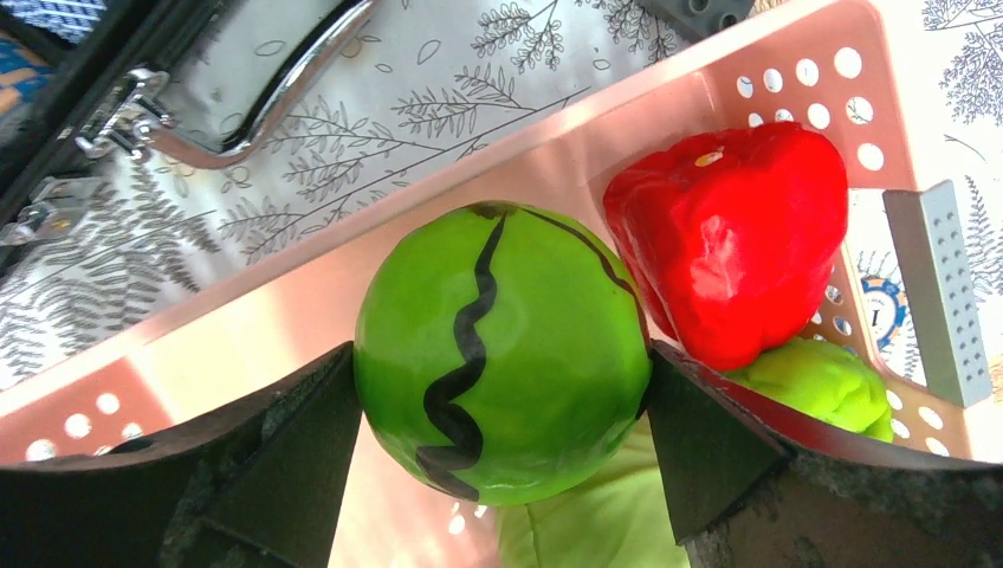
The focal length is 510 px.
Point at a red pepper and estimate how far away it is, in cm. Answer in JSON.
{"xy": [725, 207], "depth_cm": 15.5}
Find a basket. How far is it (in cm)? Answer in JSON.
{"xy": [795, 64], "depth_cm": 16.5}
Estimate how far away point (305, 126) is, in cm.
19.7
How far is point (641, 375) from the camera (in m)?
0.13
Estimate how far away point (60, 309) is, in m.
0.20
